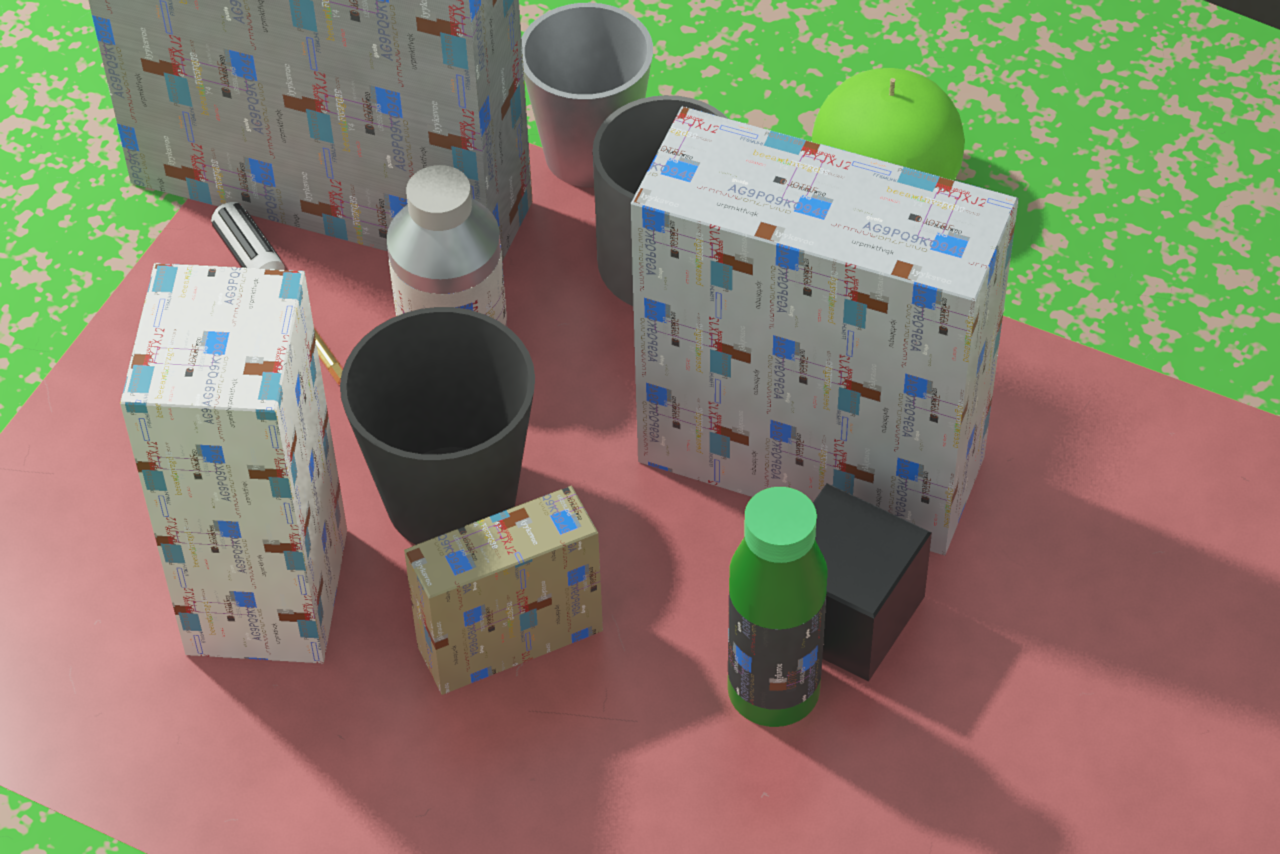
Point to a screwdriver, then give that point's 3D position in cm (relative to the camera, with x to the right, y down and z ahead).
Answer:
[259, 256], at (-19.2, -8.6, 145.2)

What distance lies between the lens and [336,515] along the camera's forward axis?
52.64 inches

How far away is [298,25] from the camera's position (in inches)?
53.66

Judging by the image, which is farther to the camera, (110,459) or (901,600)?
(110,459)

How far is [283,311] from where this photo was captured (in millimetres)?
1206

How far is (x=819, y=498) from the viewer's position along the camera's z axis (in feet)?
4.301

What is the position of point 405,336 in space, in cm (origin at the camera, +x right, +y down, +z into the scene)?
(-10.9, -4.2, 134.0)

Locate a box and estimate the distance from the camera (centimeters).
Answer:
(237, 460), 120.4 centimeters

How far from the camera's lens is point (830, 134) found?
144.6 centimetres

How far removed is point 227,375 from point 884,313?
281 mm

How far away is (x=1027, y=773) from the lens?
4.214ft

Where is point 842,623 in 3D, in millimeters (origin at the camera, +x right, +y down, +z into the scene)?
(91, 88, 1290)

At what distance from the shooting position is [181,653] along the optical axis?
4.364ft

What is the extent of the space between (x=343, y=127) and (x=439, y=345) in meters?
0.135

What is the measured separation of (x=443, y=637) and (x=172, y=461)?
5.98 inches

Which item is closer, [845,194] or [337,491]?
[845,194]

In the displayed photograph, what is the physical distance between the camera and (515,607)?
4.219 feet

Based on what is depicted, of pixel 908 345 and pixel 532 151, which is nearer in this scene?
pixel 908 345

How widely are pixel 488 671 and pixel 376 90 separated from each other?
0.286m
